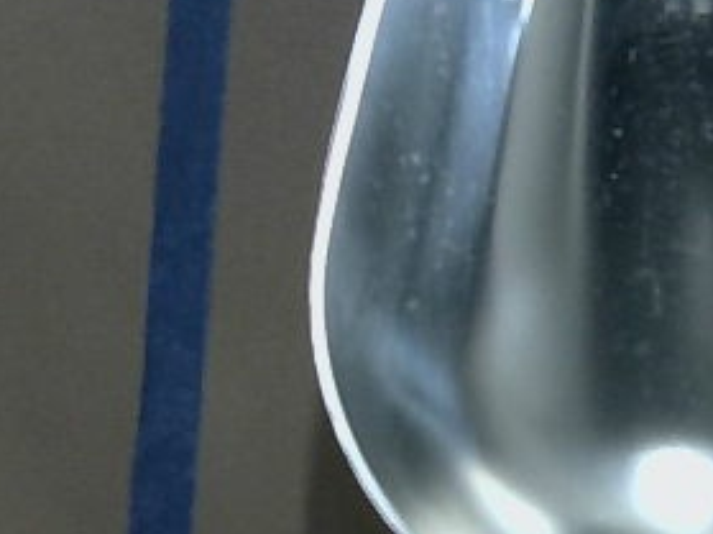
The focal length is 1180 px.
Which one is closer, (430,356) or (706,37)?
(430,356)

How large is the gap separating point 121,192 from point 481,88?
59 mm

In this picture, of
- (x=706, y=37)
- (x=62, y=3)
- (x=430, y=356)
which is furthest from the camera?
(x=62, y=3)

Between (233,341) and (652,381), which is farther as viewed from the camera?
(233,341)

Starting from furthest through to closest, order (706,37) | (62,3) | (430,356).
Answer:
(62,3) > (706,37) > (430,356)

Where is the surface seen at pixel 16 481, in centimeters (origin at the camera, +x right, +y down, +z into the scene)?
(-5.2, 3.3, 18.8)

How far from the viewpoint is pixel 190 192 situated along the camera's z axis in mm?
191

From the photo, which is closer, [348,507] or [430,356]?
[430,356]

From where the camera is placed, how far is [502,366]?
0.517 ft

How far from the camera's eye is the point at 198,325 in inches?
7.38

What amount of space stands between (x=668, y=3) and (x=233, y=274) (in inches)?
3.10

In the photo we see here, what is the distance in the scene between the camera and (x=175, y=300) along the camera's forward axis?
0.189 metres

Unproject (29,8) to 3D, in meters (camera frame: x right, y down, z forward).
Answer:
(-0.051, -0.040, 0.199)

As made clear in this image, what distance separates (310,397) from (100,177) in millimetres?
48

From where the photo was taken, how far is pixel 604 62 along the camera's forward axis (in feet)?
0.585

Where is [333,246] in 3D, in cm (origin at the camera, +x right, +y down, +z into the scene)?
(-0.3, -0.2, 14.6)

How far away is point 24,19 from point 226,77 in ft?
0.109

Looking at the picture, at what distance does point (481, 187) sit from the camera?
169 mm

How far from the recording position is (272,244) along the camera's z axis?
188mm

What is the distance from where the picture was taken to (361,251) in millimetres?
151

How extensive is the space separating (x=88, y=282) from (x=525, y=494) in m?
0.080

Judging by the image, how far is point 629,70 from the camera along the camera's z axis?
17.7cm

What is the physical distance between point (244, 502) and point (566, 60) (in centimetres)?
8.3
